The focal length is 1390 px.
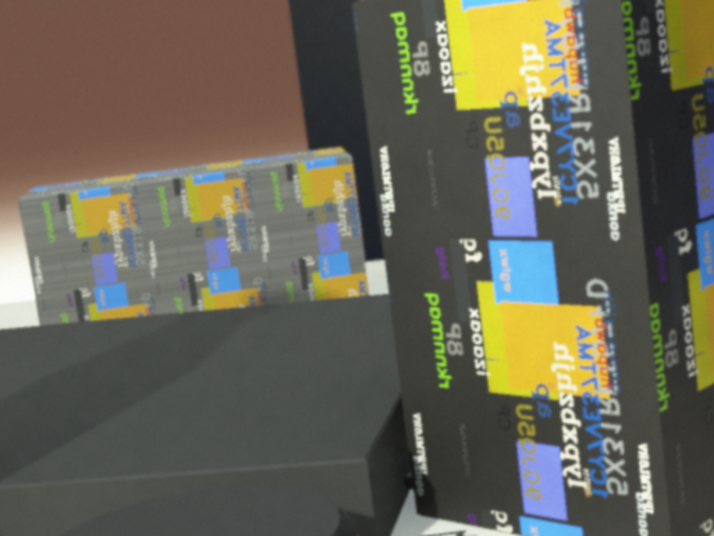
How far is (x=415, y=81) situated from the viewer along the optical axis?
40.9 cm

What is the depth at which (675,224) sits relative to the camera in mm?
375

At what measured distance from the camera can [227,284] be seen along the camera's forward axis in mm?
733

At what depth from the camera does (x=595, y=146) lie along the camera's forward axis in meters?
0.37

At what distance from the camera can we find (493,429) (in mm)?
416

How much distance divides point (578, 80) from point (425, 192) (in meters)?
0.07

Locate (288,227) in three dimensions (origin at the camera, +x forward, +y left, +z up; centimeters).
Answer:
(73.1, 3.5, 2.1)

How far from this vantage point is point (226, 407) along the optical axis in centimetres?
48.6

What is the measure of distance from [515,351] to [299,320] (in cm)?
22.4

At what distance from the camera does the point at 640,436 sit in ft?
1.24

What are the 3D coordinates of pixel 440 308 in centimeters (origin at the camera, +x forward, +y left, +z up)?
(42.1, -2.5, -1.2)

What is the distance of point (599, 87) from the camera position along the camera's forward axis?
0.36m

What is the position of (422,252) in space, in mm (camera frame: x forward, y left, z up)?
(421, -20, 5)

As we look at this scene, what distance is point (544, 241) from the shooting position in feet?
1.27
